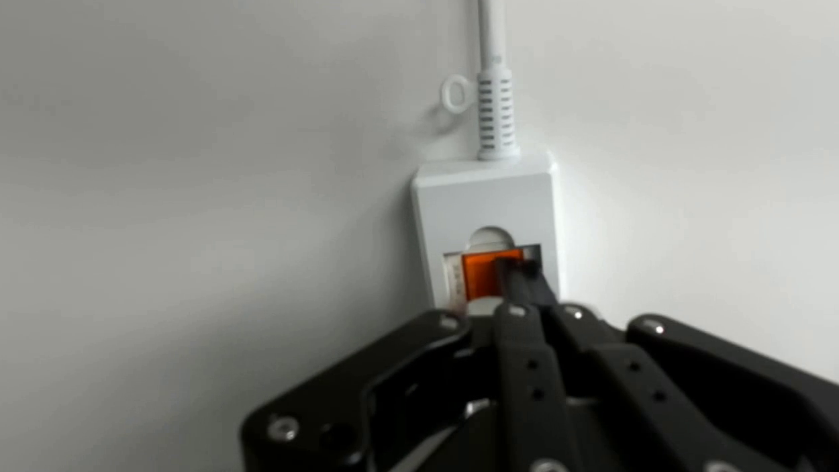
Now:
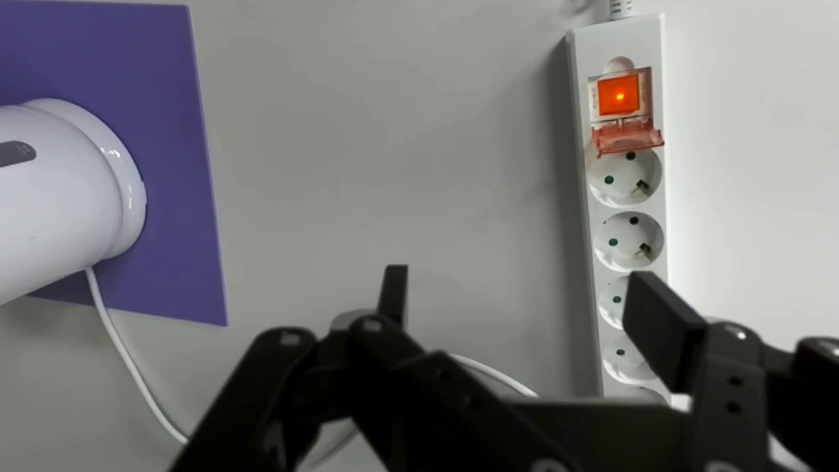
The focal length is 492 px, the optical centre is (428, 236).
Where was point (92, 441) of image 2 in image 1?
out of view
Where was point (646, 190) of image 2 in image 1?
hidden
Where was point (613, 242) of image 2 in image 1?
hidden
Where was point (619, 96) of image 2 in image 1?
moved
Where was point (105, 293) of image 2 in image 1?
out of view
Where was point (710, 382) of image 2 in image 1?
on the gripper
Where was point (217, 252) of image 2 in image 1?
out of view
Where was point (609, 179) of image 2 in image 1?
hidden
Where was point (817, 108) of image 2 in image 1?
[672, 237]
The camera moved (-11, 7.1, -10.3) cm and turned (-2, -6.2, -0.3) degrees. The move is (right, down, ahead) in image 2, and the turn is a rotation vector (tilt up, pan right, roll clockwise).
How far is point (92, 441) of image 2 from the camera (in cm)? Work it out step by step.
In image 1: out of view, so can't triangulate
Depth by eye ≈ 53.7 cm
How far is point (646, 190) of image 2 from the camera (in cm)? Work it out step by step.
In image 1: hidden, so can't triangulate
Depth by eye ≈ 31.5 cm
